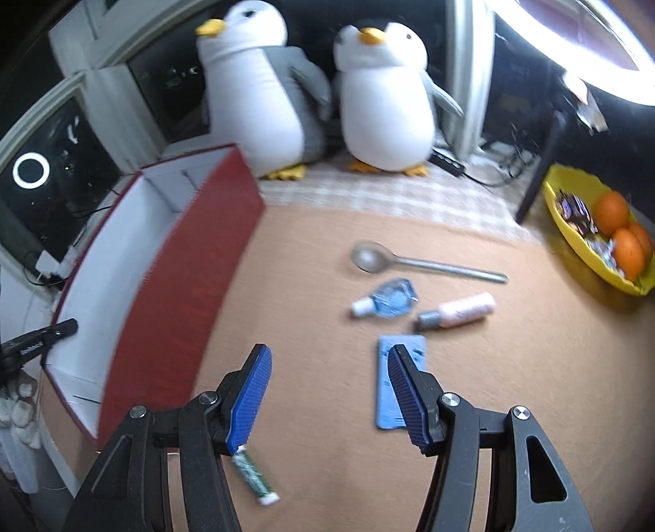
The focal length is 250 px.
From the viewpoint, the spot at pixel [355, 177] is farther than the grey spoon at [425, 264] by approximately 8.5 cm.
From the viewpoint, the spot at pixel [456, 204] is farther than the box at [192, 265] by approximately 7.5 cm.
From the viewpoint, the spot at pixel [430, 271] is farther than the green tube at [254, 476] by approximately 8.1 cm.
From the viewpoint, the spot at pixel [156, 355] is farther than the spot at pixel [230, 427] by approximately 9.7 cm.
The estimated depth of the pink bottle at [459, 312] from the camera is 19.1 cm.
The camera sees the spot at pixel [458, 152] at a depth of 30.9 cm.
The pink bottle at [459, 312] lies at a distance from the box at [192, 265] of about 23.1 cm.
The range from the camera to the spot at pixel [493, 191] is 27.7 cm.
